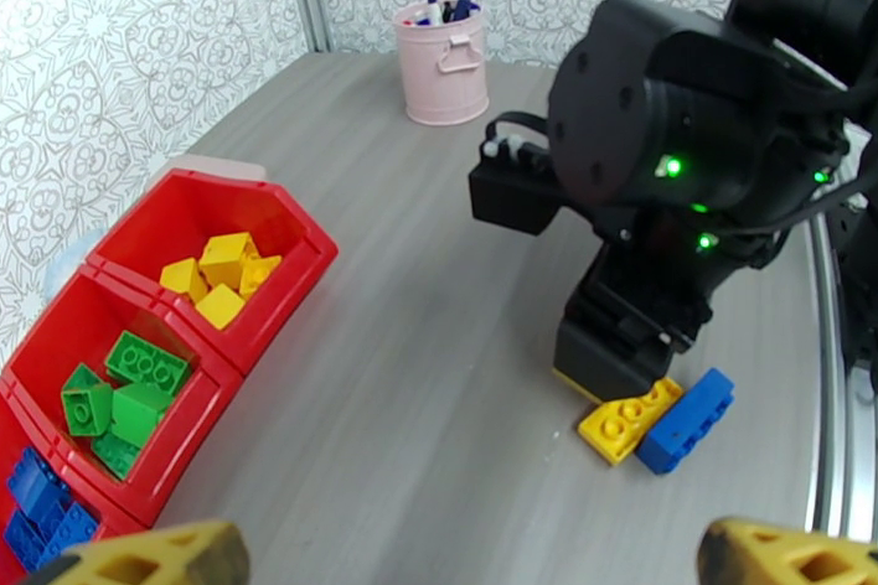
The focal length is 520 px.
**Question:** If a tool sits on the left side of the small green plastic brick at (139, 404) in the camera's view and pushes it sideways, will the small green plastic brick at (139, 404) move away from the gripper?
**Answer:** no

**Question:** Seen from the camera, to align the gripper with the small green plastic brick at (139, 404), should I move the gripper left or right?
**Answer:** left

